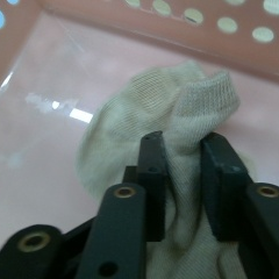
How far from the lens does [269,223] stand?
55 millimetres

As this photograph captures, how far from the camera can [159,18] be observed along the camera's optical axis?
11.6 centimetres

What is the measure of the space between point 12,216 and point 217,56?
124 millimetres

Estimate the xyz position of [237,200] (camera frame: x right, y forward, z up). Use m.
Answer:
(0.029, 0.071, -0.018)

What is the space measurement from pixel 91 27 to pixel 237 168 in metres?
0.11

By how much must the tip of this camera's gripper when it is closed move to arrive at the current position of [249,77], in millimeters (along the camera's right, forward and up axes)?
(34, 5, 36)

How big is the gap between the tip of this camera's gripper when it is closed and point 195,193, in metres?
0.03

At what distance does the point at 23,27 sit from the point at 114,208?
12.3 cm

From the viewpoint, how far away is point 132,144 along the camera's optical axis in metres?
0.10

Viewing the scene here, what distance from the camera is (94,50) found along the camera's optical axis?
5.35 inches

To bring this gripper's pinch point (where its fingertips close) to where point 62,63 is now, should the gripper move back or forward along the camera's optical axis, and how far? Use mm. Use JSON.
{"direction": "forward", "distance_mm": 27}

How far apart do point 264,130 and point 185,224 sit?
57 millimetres

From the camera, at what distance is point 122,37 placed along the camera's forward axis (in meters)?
0.13

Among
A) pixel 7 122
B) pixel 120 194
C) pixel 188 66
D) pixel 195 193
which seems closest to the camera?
pixel 120 194

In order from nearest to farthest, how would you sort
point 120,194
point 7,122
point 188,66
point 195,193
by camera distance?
point 120,194 < point 195,193 < point 188,66 < point 7,122

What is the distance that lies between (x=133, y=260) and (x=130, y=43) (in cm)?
11.2

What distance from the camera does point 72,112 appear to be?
130 mm

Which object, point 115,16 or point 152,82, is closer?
point 152,82

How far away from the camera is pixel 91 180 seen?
105 millimetres

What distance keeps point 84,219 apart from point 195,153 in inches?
2.27

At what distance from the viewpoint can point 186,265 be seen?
8.5cm

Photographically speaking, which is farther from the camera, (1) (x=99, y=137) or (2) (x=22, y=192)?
(2) (x=22, y=192)

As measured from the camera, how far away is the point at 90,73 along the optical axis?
0.437 feet

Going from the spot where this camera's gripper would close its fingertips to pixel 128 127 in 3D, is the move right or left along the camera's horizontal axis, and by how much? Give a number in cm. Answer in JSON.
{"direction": "left", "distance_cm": 2.3}

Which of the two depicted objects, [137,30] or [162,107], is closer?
[162,107]

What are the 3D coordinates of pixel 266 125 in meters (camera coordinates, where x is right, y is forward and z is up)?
(0.058, 0.110, 0.007)

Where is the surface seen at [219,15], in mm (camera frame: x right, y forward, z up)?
(32, 99, 50)
